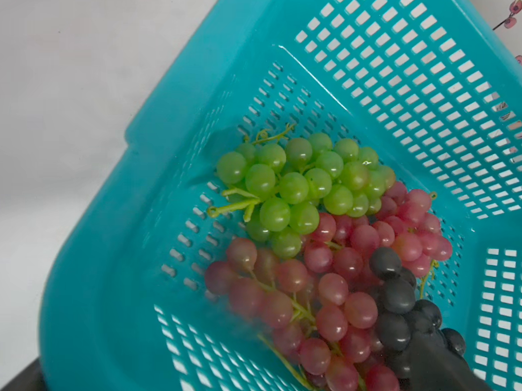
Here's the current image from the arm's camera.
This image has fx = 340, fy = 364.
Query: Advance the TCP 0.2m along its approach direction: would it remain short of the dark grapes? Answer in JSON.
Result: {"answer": false}
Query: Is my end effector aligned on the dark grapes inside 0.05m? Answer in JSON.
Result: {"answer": false}
